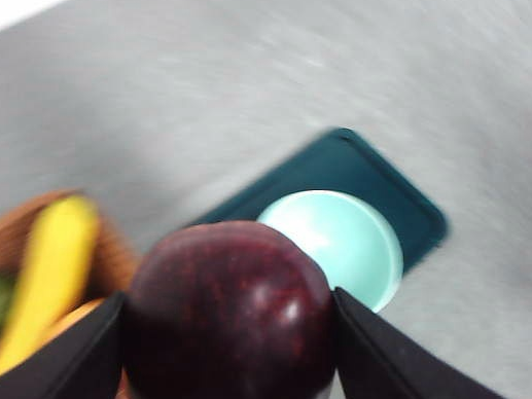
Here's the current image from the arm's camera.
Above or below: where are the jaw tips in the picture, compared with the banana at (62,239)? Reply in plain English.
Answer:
The jaw tips appear below the banana at (62,239) in the picture.
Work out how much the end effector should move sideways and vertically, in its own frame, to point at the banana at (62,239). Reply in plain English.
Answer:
The gripper should go 13.1 centimeters left and 9.0 centimeters down.
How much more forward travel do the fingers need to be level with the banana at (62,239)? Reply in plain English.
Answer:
Roughly 22.0 centimeters ahead of the tips.
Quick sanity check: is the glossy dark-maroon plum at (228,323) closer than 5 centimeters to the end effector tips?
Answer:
Yes
